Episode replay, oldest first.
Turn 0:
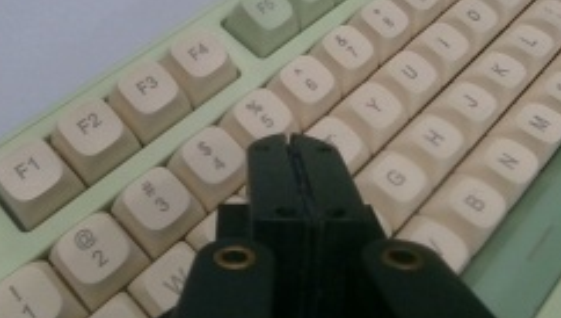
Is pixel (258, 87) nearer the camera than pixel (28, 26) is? Yes.
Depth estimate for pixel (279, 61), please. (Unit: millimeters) The depth is 159 millimetres.
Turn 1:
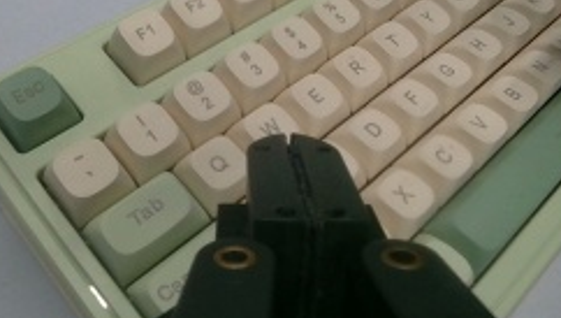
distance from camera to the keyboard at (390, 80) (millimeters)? That's 167 millimetres.
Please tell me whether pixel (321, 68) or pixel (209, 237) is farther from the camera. Probably pixel (321, 68).
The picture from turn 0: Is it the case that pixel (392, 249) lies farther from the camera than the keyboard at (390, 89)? No.
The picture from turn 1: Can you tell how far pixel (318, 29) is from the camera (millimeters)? That's 166 millimetres.
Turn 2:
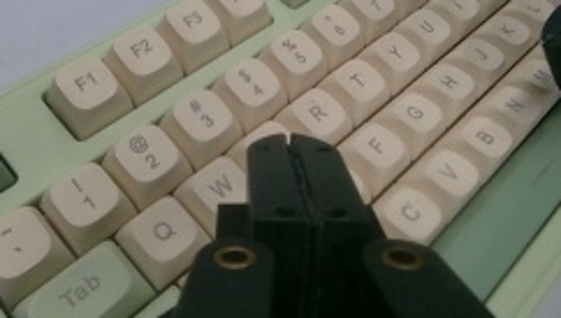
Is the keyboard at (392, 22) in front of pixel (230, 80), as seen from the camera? No.
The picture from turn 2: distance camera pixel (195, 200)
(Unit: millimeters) I'd estimate 127 millimetres.
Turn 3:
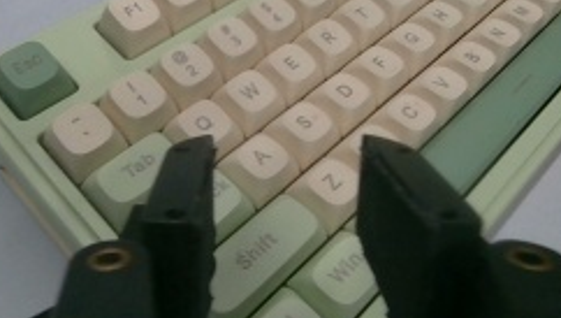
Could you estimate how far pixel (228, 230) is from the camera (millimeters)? The depth is 132 millimetres.
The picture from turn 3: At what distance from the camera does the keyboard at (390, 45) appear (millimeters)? The camera is 178 millimetres from the keyboard at (390, 45).
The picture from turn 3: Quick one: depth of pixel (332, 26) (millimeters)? I'd estimate 176 millimetres.
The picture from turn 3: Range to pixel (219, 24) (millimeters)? Roughly 163 millimetres.
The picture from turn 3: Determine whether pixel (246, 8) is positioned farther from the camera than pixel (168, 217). Yes.
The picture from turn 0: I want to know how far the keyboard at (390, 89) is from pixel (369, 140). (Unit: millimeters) About 21 millimetres apart.
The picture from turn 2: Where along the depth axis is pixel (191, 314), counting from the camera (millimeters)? About 60 millimetres.
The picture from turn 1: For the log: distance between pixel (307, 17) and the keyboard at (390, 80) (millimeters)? Just about 34 millimetres.
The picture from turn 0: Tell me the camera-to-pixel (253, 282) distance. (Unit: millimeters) The depth is 64 millimetres.
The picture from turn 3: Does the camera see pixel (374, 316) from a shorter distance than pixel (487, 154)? Yes.
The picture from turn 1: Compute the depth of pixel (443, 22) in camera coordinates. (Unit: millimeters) It's about 179 millimetres away.
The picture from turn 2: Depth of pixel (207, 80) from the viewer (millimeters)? Maybe 151 millimetres.
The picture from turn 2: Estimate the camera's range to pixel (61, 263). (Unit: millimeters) Close to 114 millimetres.
